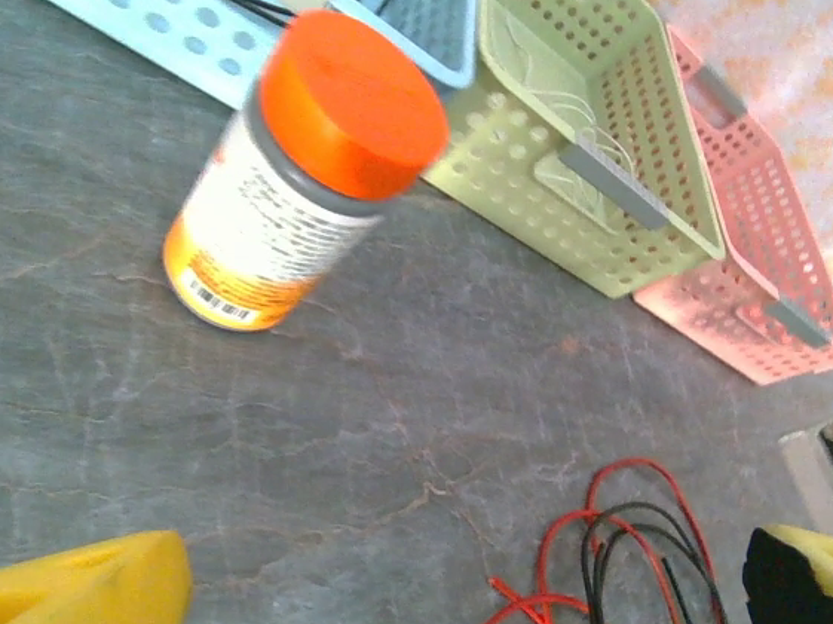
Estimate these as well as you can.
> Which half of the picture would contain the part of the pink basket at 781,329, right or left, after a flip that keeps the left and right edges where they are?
right
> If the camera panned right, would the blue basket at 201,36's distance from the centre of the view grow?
yes
